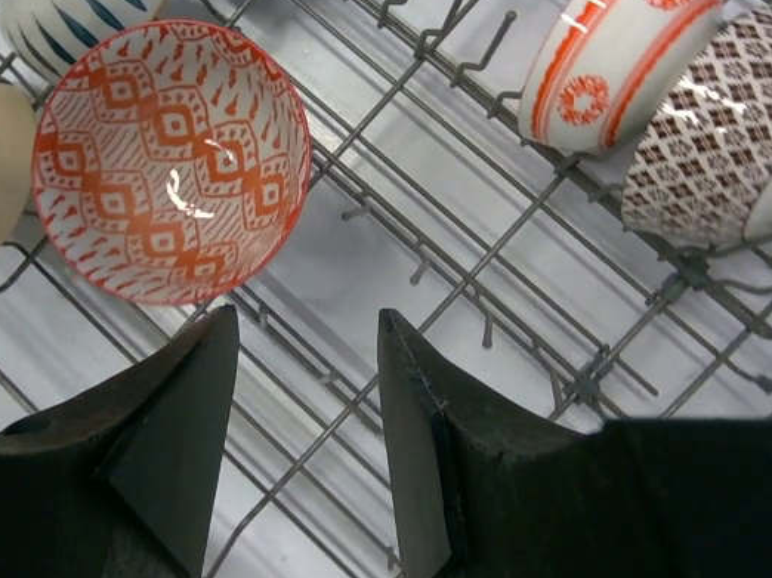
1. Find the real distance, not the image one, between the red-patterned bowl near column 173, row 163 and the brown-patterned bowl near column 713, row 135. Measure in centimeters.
Straight line: 23.8 centimeters.
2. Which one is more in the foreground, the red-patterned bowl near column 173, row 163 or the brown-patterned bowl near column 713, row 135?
The brown-patterned bowl.
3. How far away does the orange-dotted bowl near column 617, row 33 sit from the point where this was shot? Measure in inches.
Maybe 9.5 inches.
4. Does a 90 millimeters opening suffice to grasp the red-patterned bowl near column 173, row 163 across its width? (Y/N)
N
